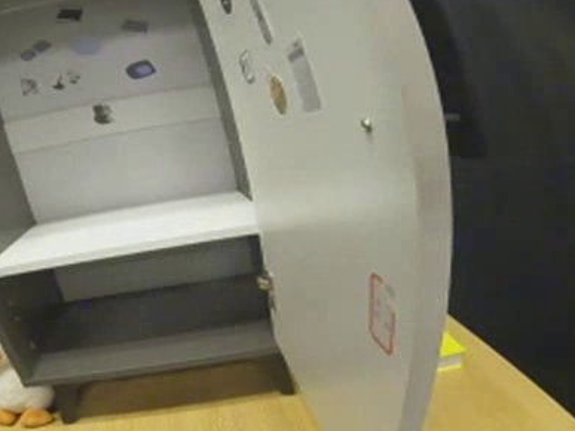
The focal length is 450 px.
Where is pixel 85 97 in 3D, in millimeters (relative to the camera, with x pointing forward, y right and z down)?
(800, -371, -287)

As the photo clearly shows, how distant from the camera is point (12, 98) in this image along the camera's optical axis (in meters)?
0.747

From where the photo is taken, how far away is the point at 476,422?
1.754 ft

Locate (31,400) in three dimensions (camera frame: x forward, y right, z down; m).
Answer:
(0.575, -0.402, 0.326)

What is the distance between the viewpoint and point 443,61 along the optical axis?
107.6 centimetres

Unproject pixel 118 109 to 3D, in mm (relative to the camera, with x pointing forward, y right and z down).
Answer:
(829, -314, -254)

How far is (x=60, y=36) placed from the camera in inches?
29.43

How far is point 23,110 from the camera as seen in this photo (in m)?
0.761

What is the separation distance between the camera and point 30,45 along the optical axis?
73.1 centimetres

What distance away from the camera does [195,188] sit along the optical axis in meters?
0.920

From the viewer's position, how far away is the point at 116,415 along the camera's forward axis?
1.985ft

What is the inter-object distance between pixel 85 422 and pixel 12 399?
0.132 metres

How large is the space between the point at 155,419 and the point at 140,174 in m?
0.538

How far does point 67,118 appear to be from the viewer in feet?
2.618

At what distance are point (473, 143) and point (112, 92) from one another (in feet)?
2.984

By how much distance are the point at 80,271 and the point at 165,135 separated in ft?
1.203
